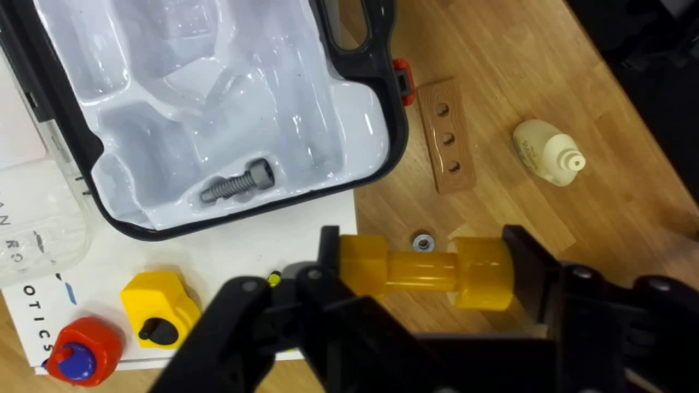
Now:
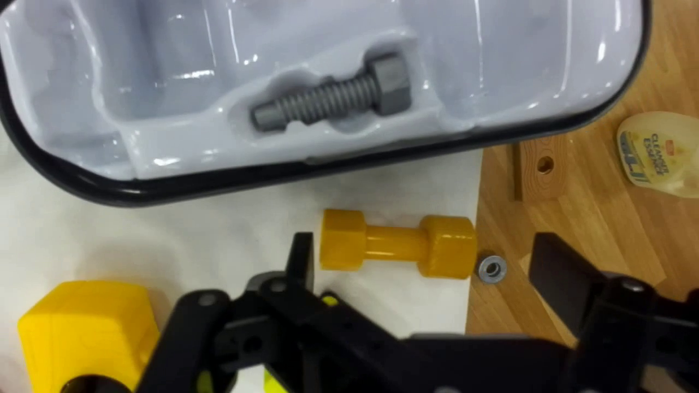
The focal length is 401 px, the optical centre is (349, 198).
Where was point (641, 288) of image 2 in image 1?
on the gripper
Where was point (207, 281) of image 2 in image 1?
[209, 269]
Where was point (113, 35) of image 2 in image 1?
[137, 165]
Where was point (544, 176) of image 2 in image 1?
[454, 175]
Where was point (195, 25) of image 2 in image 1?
[179, 143]
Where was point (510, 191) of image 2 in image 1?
[432, 187]
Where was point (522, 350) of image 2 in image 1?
on the gripper
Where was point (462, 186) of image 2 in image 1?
[342, 207]
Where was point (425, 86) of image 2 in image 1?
[281, 172]
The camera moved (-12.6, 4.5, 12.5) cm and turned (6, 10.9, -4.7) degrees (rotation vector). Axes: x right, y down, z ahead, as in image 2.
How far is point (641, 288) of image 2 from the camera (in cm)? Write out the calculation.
Match in image 1: it moves with the camera, so can't triangulate
Estimated depth ≈ 11.4 cm
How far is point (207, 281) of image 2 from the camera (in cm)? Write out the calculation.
Match in image 1: (209, 269)
Lens distortion: small
With the camera's turn undone = (209, 269) rotated by (-6, -10.9, 4.7) degrees = (103, 306)
Shift in x = 103 − 207 = -104 px
Pixels from centre = 103 − 349 = -246 px
Depth = (focal length × move right − pixels from centre × move ahead) / shift = (401 × (-12.6) − (-246) × 12.5) / (-104) = (-5052.6 − (-3075)) / (-104) = -1977.6 / (-104) = 19.0 cm
